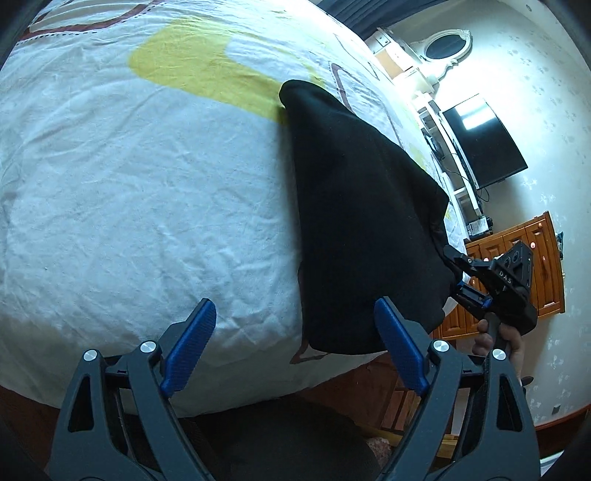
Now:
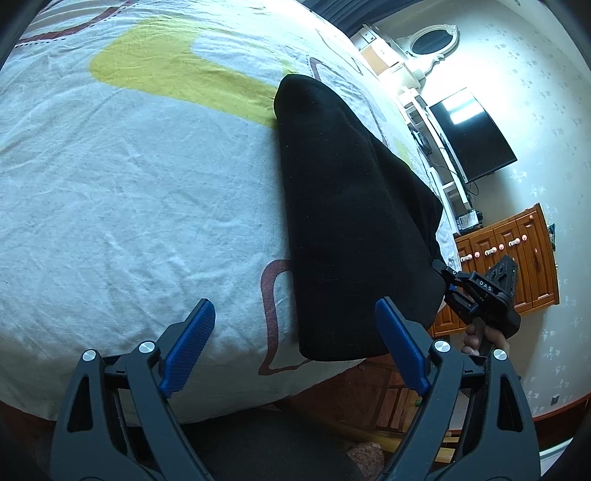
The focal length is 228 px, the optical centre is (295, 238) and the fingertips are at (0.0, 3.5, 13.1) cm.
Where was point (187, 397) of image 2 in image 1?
[216, 386]
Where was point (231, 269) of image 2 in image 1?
[274, 262]
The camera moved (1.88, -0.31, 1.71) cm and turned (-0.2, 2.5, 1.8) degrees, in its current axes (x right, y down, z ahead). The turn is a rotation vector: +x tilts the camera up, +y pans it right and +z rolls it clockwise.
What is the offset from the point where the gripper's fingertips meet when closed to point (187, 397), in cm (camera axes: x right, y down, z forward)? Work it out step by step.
In image 1: (216, 386)
Lens distortion: too large to triangulate
Depth by eye ≈ 11.7 cm
Right of the camera ≈ -7.6 cm
Down from the camera ≈ 11.2 cm
Offset = (right, down, depth) − fingertips = (-7.6, 11.2, 11.7) − (0.0, 3.5, 13.1) = (-7.6, 7.7, -1.4) cm
Between the fingers? no
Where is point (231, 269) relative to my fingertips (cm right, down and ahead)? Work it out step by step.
In image 1: (274, 262)
Lens distortion: small
Without the rotation = (274, 262) rotated by (0.2, -2.5, -1.8) degrees = (265, 262)
Disparity in x = 265 − 231 = 34 px
Pixels from centre = 265 − 295 = -30 px
Depth = (focal length × move right − pixels from centre × move ahead) / disparity = (228 × 1.88 − (-30) × 1.71) / 34 = (428.64 − (-51.3)) / 34 = 479.94 / 34 = 14.1 cm
Right of the camera ≈ -4.1 cm
Down from the camera ≈ 2.0 cm
Offset = (right, down, depth) − fingertips = (-4.1, 2.0, 14.1) − (0.0, 3.5, 13.1) = (-4.1, -1.5, 1.0) cm
Between the fingers? maybe
